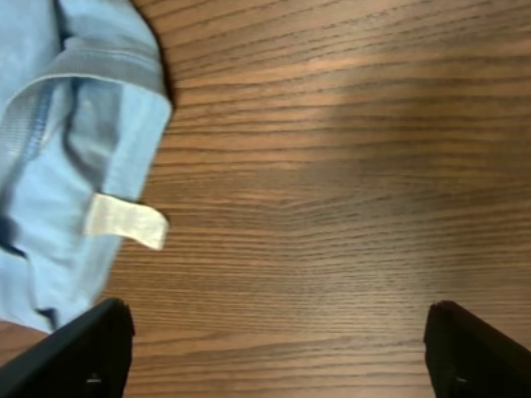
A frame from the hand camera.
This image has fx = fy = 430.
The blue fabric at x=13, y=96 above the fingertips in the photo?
Yes.
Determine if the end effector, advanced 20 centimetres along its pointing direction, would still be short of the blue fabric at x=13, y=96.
No
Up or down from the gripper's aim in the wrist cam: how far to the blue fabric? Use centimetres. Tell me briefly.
The blue fabric is 0.9 centimetres up.
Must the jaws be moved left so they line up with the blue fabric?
Yes
